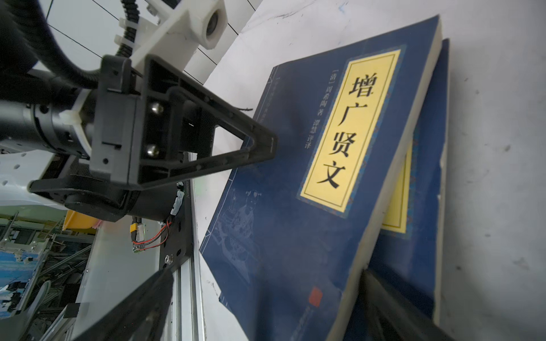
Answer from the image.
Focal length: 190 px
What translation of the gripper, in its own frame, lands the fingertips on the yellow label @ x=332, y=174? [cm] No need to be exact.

To get to the yellow label @ x=332, y=174: 4 cm right, 4 cm up and 4 cm forward.

